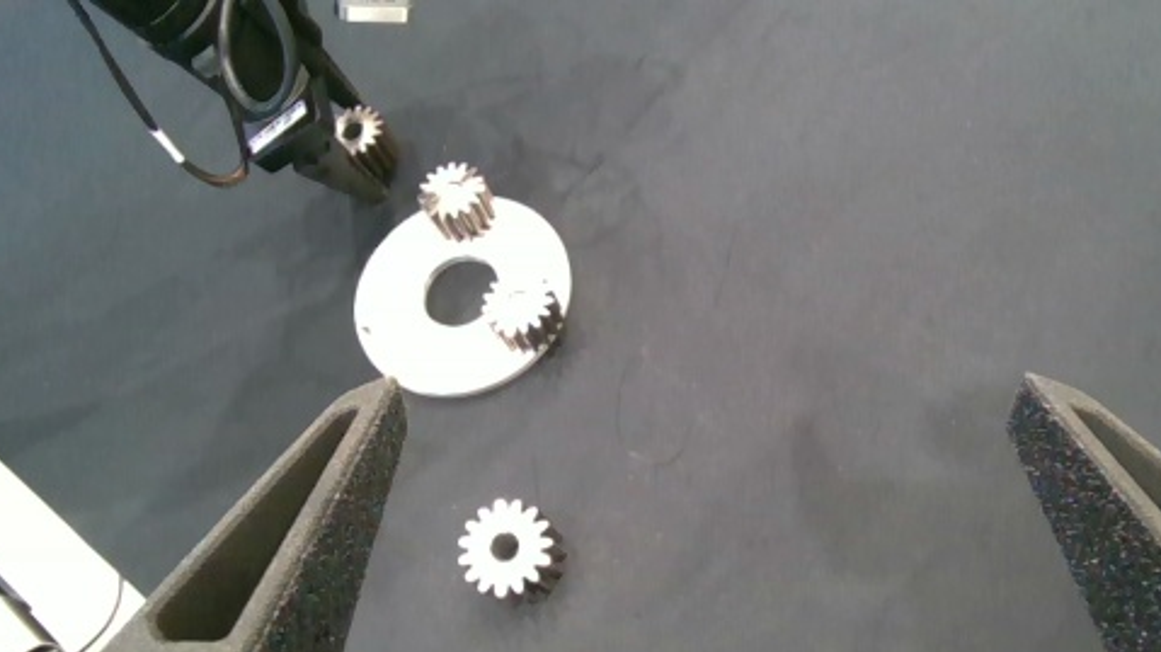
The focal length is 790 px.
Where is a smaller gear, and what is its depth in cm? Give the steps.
Pixel: (510, 544)
Opposite edges: (461, 548), (561, 548)
Span in the image = 561 - 461 = 100 px
True span ≈ 5.1 cm
Distance = focal length × true span / span in the image = 790 × 5.1 / 100 = 40.3 cm
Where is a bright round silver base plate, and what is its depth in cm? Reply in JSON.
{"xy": [444, 362], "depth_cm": 47.1}
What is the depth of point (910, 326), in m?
0.444
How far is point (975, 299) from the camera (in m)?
0.444
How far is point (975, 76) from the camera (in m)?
0.494
